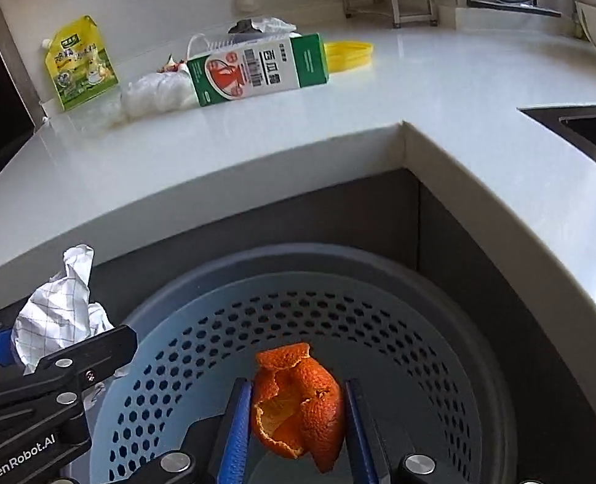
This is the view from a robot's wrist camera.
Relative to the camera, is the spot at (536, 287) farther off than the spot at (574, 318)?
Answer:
yes
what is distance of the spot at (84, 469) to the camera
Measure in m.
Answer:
about 0.175 m
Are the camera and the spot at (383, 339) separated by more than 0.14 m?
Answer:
yes
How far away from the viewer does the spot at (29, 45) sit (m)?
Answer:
about 0.552 m
